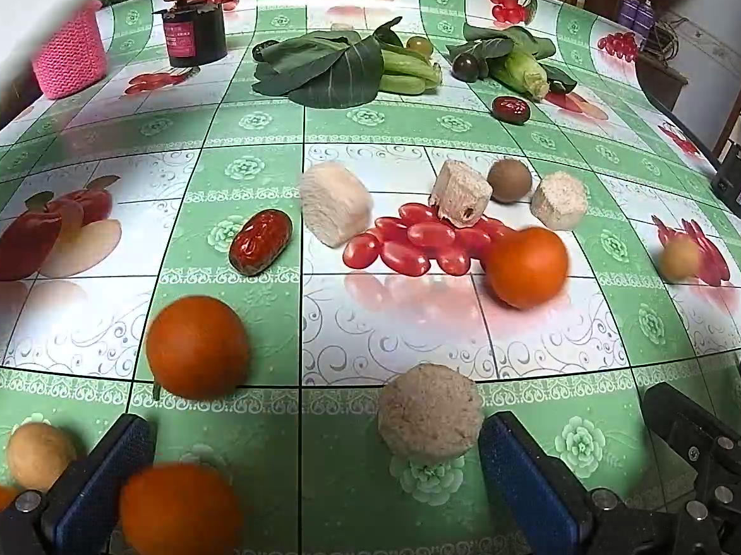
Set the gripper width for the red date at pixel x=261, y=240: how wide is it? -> 1.8 centimeters
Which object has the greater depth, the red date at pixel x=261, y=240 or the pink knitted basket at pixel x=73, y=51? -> the pink knitted basket
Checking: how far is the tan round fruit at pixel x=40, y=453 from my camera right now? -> 8.7 centimeters
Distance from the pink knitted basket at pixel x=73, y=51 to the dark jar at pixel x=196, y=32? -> 12.5 centimeters
